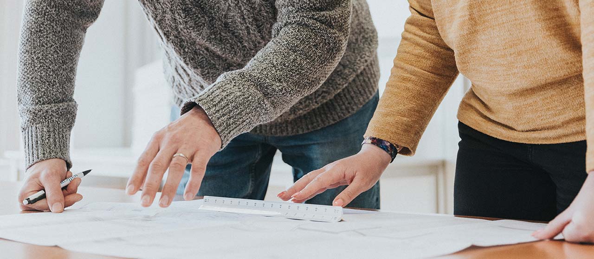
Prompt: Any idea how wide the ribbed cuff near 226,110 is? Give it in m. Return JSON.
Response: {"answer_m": 0.09}

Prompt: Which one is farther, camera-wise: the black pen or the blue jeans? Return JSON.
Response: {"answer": "blue jeans"}

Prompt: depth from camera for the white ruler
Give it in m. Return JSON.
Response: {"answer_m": 1.21}

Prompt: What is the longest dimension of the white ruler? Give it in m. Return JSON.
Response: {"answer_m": 0.21}

